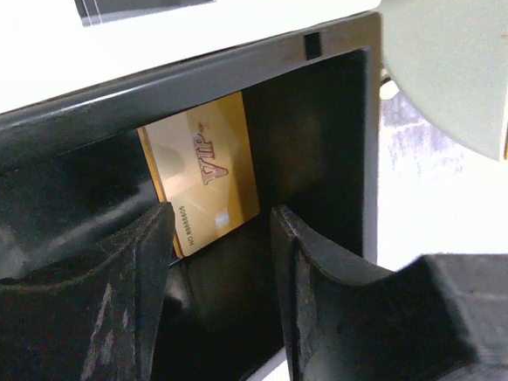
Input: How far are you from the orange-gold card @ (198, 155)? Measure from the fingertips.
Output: 3.8cm
